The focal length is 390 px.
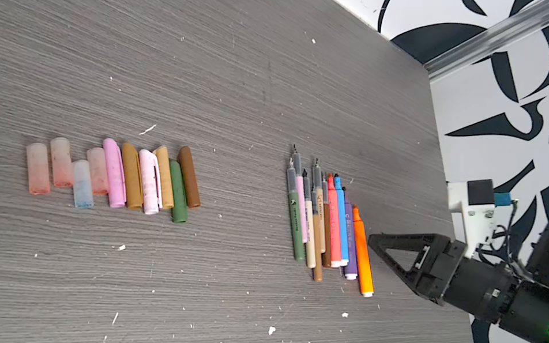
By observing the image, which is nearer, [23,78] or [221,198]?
[23,78]

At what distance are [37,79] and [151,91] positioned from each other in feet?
0.374

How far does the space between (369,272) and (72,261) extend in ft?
1.366

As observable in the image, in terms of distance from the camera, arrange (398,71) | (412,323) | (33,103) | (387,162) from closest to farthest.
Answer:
(33,103) → (412,323) → (387,162) → (398,71)

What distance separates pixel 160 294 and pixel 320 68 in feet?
1.425

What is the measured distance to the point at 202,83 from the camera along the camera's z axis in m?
0.455

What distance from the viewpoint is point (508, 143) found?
884mm

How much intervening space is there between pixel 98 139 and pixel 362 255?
395 mm

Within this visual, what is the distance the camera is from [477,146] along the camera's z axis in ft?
3.022

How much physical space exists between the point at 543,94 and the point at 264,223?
0.670 m

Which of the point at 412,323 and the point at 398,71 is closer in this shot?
the point at 412,323

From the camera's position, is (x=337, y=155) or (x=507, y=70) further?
(x=507, y=70)

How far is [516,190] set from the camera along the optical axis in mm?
853

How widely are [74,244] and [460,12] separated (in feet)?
2.806

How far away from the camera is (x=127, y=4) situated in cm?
40.8

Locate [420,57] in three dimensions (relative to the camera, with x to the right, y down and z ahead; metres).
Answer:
(0.311, -0.229, 0.998)

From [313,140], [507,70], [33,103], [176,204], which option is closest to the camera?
[33,103]

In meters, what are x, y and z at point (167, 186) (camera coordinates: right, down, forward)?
(-0.104, 0.014, 0.363)

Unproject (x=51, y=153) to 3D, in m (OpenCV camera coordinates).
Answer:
(-0.185, -0.016, 0.295)

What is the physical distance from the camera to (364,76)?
2.453 ft

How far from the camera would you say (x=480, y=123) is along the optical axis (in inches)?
36.67

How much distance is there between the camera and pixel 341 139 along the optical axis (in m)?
0.637

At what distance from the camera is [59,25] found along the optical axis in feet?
1.125
